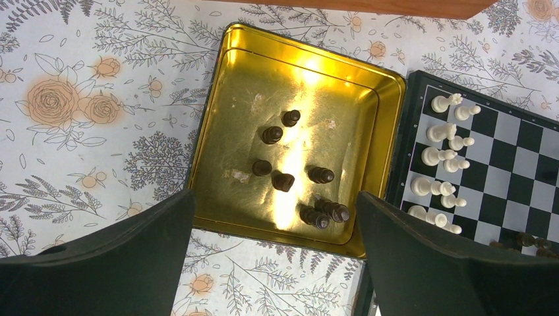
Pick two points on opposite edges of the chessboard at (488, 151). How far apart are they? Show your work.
Real size ≈ 15.0 cm
Edges: (460, 226), (506, 104)
Size in the image = √((506 − 460)² + (226 − 104)²) = 130 px
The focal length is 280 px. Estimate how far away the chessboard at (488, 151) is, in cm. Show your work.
Depth = focal length × real size / size in the image = 280 × 15.0 / 130 = 32.3 cm
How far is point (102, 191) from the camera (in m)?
0.25
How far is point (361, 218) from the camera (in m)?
0.14
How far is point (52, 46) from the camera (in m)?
0.25
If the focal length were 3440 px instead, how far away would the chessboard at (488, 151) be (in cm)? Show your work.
Depth = focal length × real size / size in the image = 3440 × 15.0 / 130 = 396.9 cm
